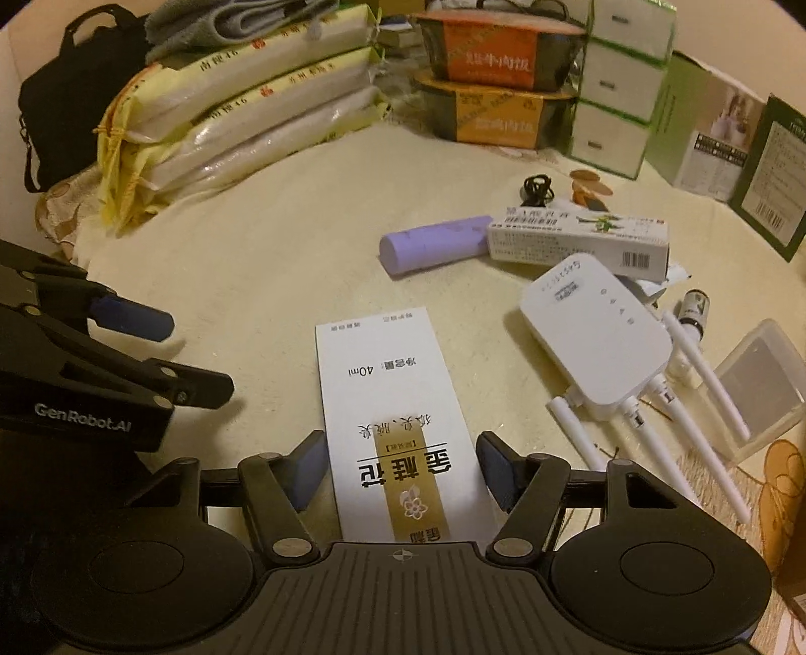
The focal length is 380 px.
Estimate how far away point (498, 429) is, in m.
0.189
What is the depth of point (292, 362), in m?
0.218
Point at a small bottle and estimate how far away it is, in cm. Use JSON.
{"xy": [694, 307], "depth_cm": 21.3}
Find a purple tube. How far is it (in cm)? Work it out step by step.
Pixel: (432, 249)
Edges: (432, 225), (441, 263)
Size in the image = √((441 - 432)² + (263 - 225)²) = 39 px
Physical size ≈ 2.8 cm
Distance from the camera = focal length × physical size / size in the image = 380 × 2.8 / 39 = 27.3 cm
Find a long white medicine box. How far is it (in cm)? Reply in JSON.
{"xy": [579, 239], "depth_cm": 21.2}
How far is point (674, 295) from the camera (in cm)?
25.0
